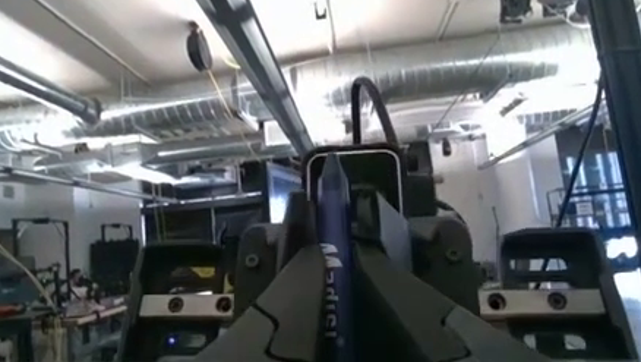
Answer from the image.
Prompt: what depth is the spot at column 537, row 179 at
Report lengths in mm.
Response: 5096 millimetres

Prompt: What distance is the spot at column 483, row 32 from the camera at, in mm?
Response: 4342 millimetres

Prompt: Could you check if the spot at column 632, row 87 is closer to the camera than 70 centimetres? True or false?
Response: true

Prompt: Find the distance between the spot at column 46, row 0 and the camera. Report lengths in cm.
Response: 313.1 centimetres

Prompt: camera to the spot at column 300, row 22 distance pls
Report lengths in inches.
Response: 150.5 inches

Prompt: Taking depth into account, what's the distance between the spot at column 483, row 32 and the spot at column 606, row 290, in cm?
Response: 459.8 centimetres

